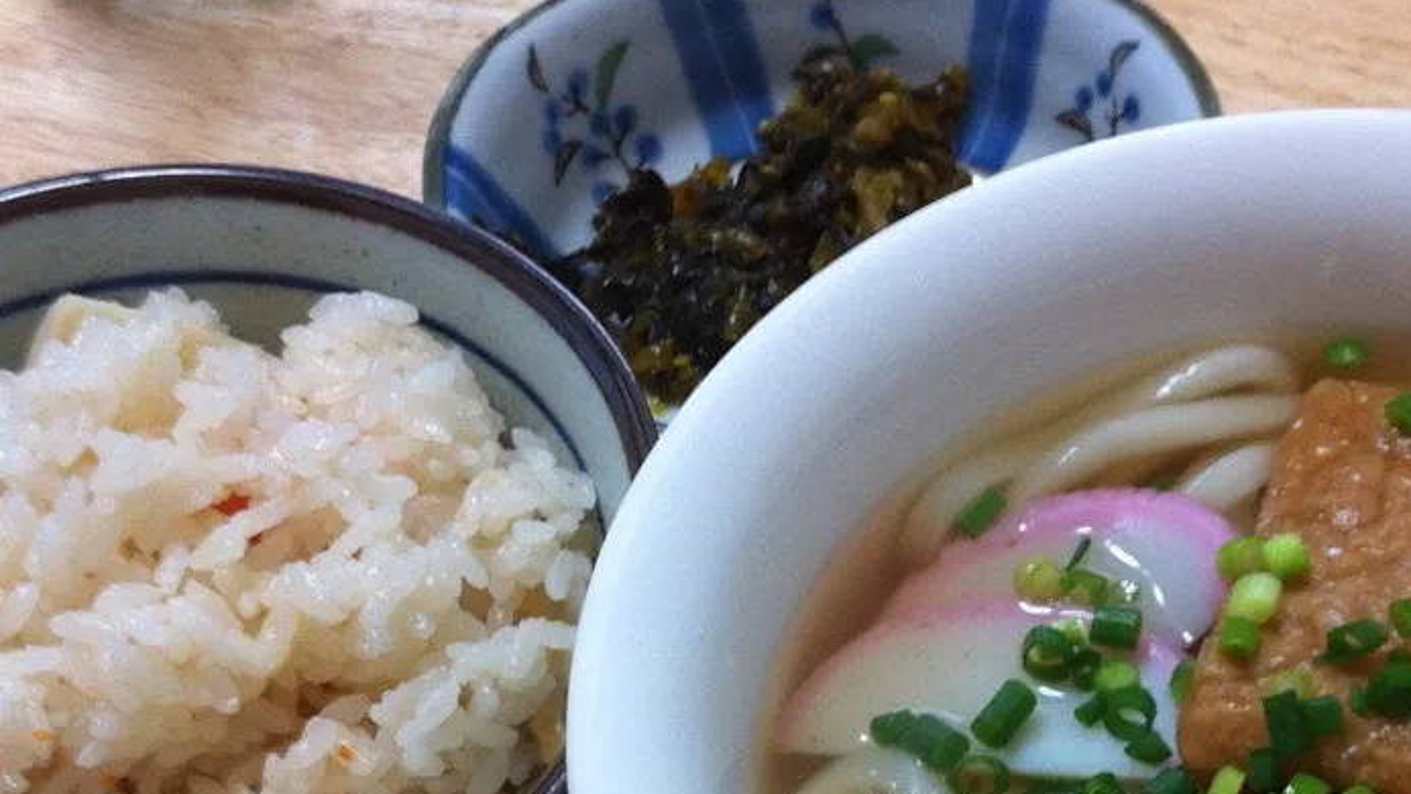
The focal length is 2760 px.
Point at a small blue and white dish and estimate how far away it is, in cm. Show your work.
Pixel: (746, 43)
Edges: (434, 117), (1161, 19)
Apparent size = sqrt((1161 - 434)^2 + (117 - 19)^2) = 734 px
Real size ≈ 12.2 cm
Depth = focal length * real size / apparent size = 2760 * 12.2 / 734 = 45.9 cm
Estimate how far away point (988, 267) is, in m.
0.335
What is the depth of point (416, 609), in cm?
35.7
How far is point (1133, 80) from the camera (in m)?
0.437
